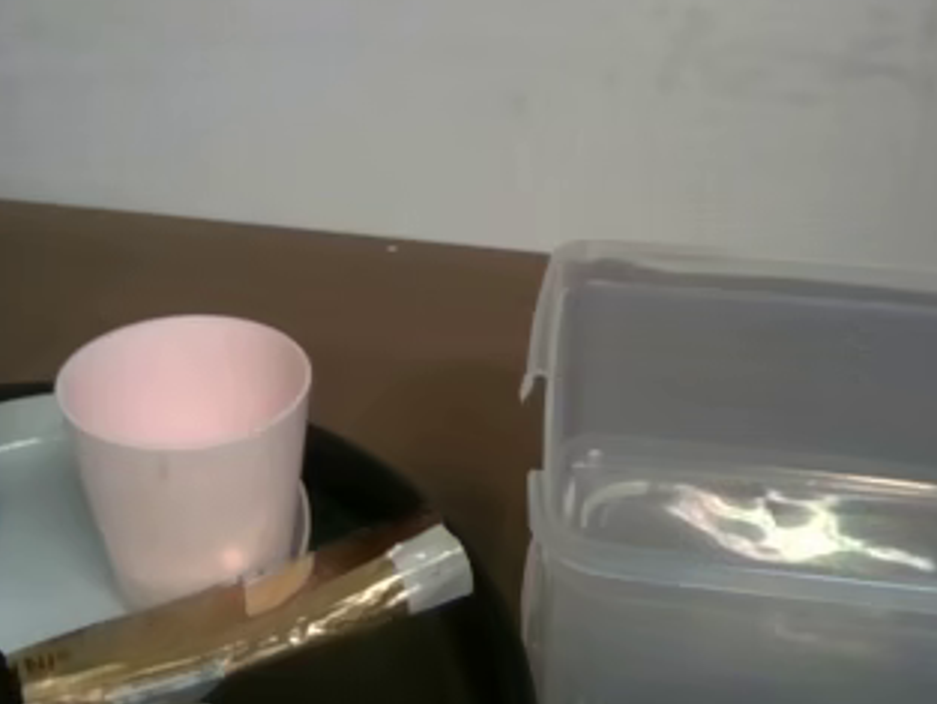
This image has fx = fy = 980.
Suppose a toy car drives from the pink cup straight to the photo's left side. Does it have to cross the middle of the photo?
no
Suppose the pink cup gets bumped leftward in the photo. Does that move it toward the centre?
no
